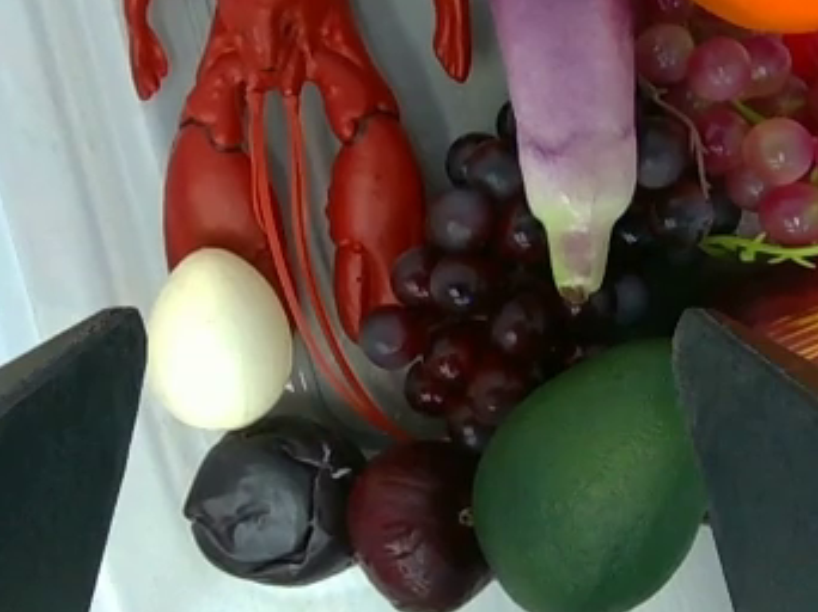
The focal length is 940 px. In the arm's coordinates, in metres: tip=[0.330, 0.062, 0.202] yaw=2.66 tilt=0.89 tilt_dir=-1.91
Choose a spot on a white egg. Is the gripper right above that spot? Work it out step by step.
White egg: at (218, 326)
Spot straight below the gripper: (488, 280)
Error right in the image ≈ -0.085 m
Error up in the image ≈ -0.014 m
Image right, in the arm's axes = (cos(yaw), sin(yaw)) = (cos(2.66), sin(2.66)) = (-0.886, 0.463)
Image up, in the arm's axes = (-sin(yaw), cos(yaw)) = (-0.463, -0.886)
Move = error right · image right + error up · image up = -0.085 · (-0.886, 0.463) + (-0.014) · (-0.463, -0.886) = (0.082, -0.027) m
Goal = tip + move = (0.330, 0.062) + (0.082, -0.027) = (0.412, 0.035) m
Distance to move = √(0.082² + (-0.027)²) = 0.086 m
Lined up (within 0.02 m)? 0.086 ≥ 0.02, so no
